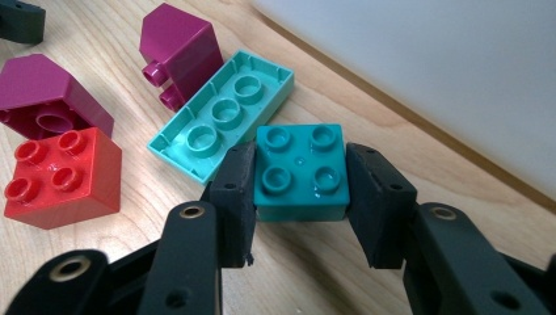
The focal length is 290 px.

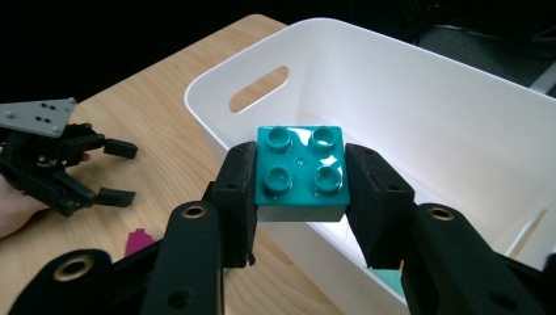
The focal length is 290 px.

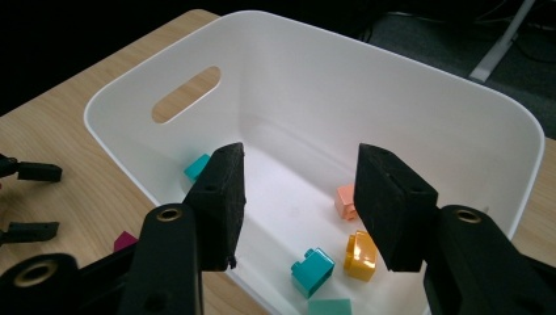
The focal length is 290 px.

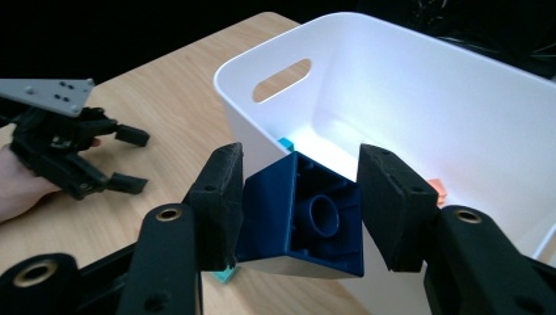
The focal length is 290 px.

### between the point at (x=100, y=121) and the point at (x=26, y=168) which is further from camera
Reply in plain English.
As for the point at (x=100, y=121) and the point at (x=26, y=168), the farther away is the point at (x=100, y=121).

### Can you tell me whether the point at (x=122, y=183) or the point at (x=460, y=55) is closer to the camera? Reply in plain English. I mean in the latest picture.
Measured from the camera, the closer of the point at (x=122, y=183) and the point at (x=460, y=55) is the point at (x=460, y=55).

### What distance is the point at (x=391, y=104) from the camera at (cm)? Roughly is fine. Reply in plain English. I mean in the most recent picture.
The distance from the camera to the point at (x=391, y=104) comes out to 32 cm.

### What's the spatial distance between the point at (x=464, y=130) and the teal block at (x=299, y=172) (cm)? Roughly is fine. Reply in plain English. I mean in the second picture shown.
The vector from the point at (x=464, y=130) to the teal block at (x=299, y=172) has a length of 21 cm.

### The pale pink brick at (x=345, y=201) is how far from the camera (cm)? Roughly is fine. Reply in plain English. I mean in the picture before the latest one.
The distance between the lens and the pale pink brick at (x=345, y=201) is 26 cm.

